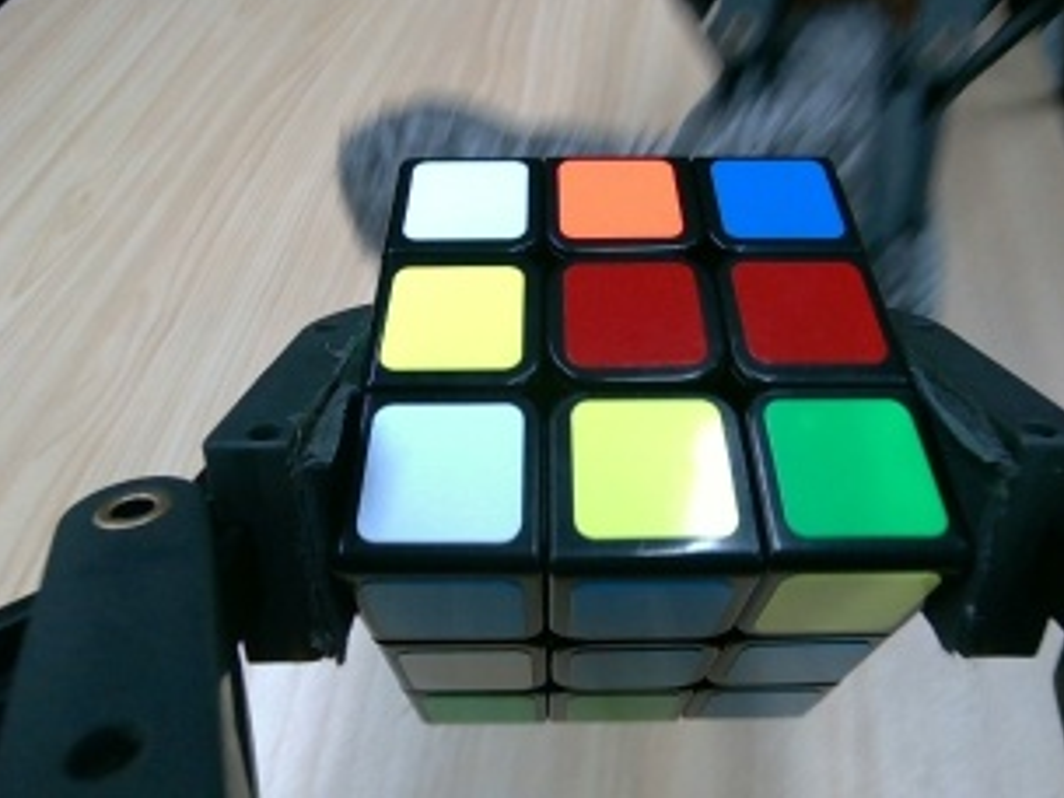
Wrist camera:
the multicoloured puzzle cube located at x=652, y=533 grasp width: 59 mm.
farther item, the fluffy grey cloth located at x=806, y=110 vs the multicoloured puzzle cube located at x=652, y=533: The fluffy grey cloth.
